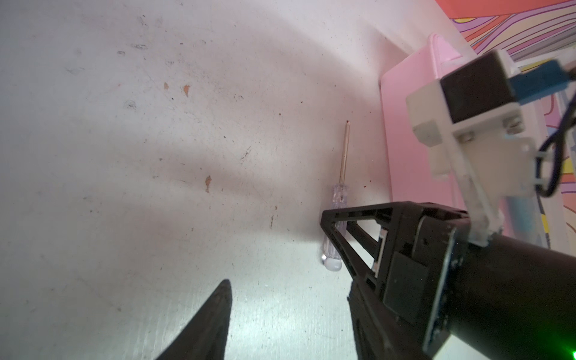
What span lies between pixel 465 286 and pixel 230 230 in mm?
137

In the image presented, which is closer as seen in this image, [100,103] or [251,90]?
[100,103]

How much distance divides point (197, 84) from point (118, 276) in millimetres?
124

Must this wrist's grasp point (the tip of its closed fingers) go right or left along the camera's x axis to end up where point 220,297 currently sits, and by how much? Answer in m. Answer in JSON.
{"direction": "left", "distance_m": 0.026}

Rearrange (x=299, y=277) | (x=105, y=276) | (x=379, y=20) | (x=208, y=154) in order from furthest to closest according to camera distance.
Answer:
(x=379, y=20) > (x=299, y=277) > (x=208, y=154) > (x=105, y=276)

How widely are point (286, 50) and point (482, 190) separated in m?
0.186

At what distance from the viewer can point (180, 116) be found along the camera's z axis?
0.139m

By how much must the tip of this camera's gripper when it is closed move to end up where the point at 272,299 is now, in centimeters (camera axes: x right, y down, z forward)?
(-1.2, 3.7, 6.0)

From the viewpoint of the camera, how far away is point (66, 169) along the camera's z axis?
10.5 centimetres

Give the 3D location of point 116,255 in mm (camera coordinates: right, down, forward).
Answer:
(-96, 40, 111)

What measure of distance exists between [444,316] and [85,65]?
0.231 m

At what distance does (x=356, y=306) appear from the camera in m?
0.087

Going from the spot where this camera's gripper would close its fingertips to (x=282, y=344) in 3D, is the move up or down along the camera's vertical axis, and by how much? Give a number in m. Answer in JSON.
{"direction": "down", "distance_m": 0.069}

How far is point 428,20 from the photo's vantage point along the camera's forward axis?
42.0 cm

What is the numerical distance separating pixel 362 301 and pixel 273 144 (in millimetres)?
127

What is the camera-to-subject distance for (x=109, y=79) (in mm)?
121

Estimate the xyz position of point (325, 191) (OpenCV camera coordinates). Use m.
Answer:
(0.035, 0.013, 0.198)

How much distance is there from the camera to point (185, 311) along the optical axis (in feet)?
0.407

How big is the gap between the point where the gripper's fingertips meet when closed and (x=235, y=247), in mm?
64

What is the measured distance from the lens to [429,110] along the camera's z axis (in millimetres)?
121

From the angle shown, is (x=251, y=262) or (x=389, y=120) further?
(x=389, y=120)

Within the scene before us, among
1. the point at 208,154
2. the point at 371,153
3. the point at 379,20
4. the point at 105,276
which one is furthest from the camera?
the point at 379,20

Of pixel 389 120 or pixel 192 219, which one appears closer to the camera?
pixel 192 219

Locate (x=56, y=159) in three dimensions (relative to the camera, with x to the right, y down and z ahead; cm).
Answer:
(-12.1, -0.8, 10.4)

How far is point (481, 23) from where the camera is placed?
0.542m

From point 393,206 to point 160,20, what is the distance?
0.637ft

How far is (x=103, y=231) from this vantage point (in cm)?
11.0
